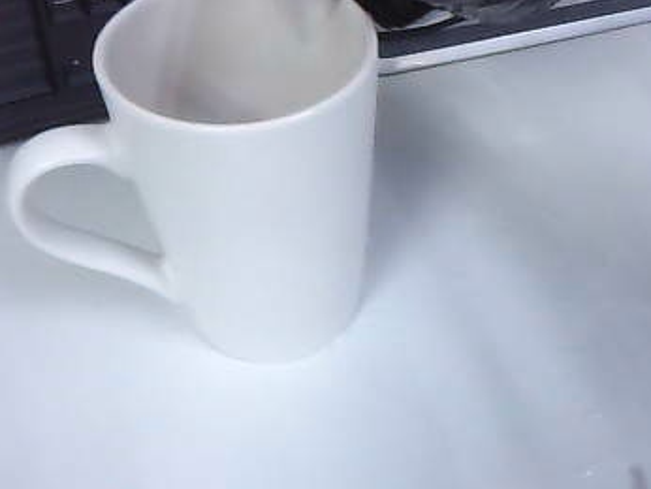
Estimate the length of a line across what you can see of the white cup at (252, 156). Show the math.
Physical size ≈ 10.3 cm
Opposite edges: (92, 65), (367, 222)
Size in pixels = √((367 - 92)² + (222 - 65)²) = 317 px
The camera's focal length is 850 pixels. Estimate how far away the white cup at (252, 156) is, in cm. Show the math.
Depth = focal length · physical size / size in pixels = 850 · 10.3 / 317 = 27.6 cm
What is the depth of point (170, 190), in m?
0.259
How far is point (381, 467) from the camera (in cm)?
29.8
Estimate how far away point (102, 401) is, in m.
0.316
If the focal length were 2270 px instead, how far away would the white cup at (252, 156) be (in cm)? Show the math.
Depth = focal length · physical size / size in pixels = 2270 · 10.3 / 317 = 73.8 cm
